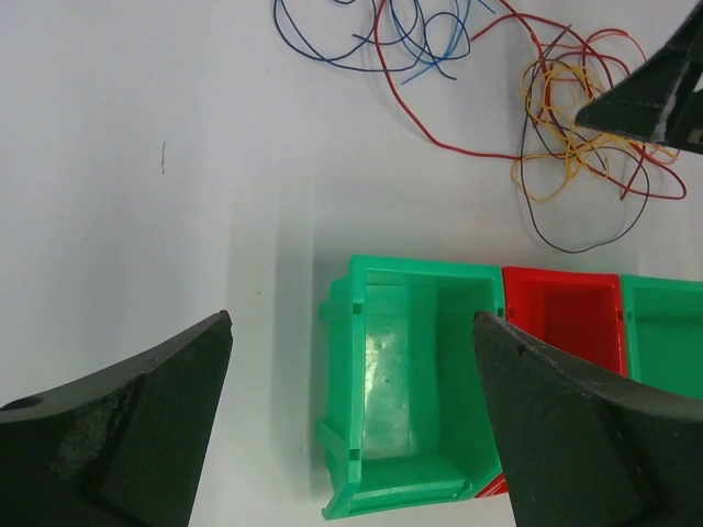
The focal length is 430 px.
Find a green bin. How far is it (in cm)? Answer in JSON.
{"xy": [406, 434], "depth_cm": 35.4}
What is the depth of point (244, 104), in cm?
34.6
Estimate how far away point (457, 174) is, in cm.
41.0
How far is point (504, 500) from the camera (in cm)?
38.3
